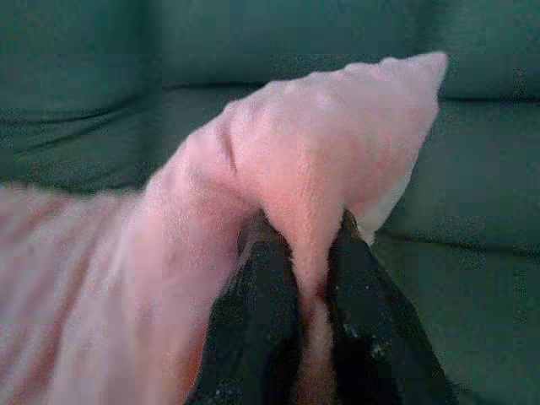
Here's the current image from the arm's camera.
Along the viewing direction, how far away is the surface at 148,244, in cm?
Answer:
It's about 10.4 centimeters away.
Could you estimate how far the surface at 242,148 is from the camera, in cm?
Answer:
About 9.9 centimeters.
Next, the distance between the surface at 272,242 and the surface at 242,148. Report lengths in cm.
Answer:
~3.6 centimeters
